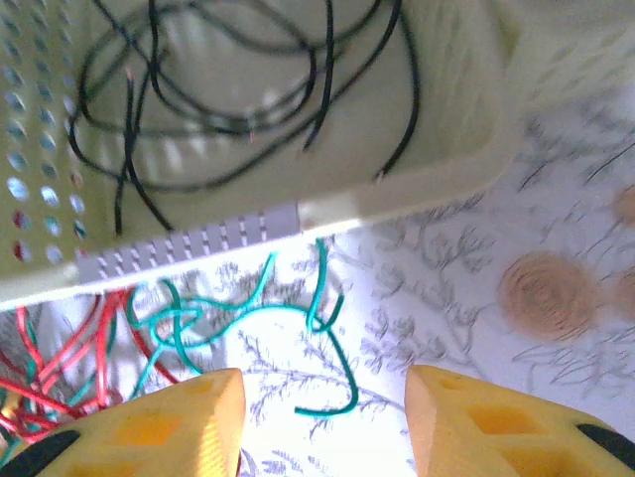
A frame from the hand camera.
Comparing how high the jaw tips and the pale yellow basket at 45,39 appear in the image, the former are lower.
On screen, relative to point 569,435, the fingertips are higher.
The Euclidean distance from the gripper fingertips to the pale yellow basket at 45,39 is 245 millimetres.
